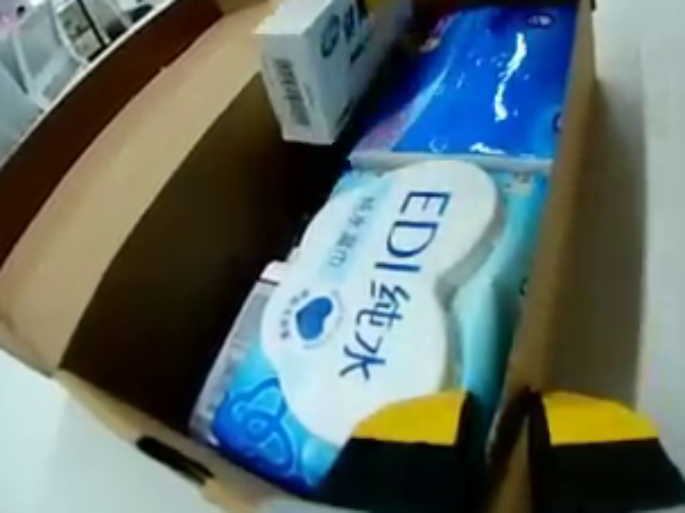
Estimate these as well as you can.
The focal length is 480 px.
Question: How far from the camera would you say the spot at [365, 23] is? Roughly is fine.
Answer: 8 in

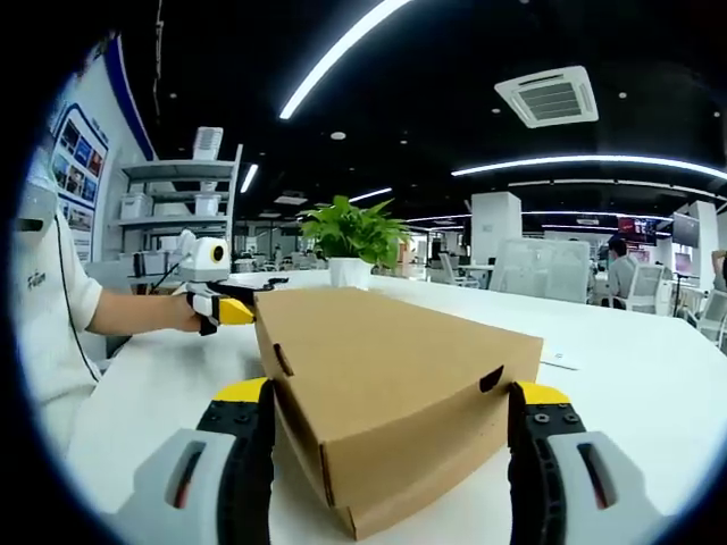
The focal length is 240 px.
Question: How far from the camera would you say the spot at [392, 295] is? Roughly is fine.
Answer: 33 in

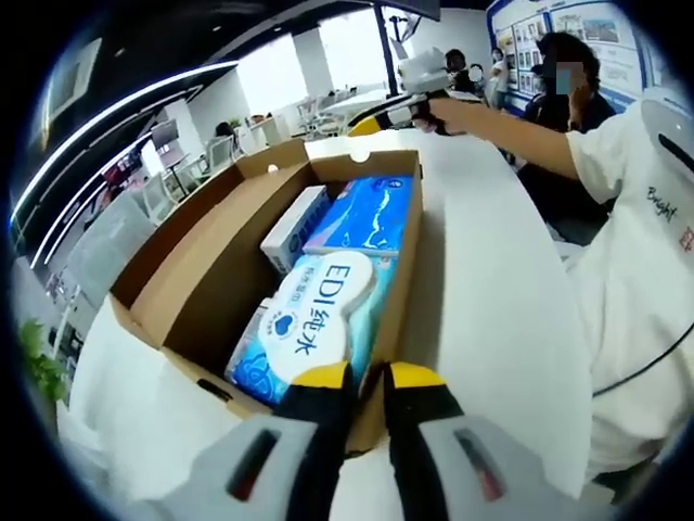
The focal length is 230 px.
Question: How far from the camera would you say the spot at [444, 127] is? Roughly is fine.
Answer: 12 in

